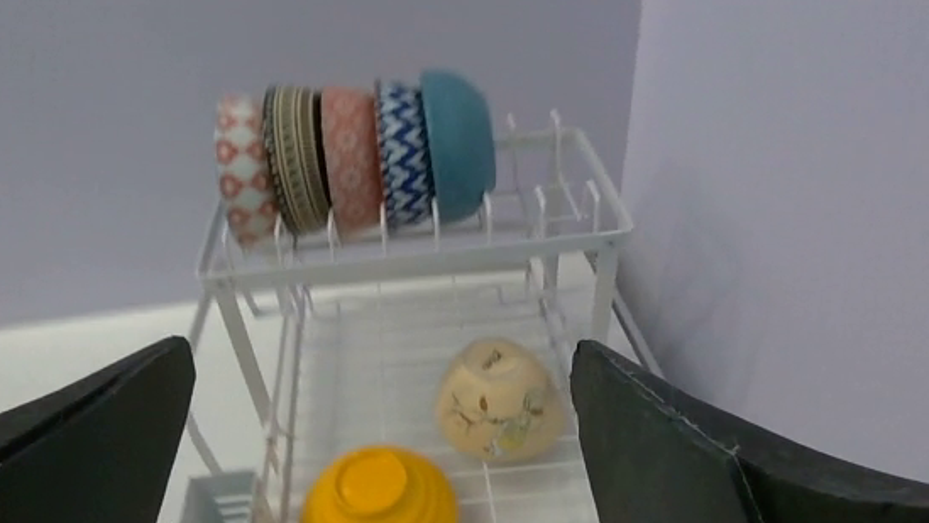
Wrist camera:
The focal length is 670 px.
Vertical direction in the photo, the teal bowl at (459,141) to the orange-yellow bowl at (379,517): down.
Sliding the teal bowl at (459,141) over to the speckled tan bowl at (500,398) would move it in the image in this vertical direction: down.
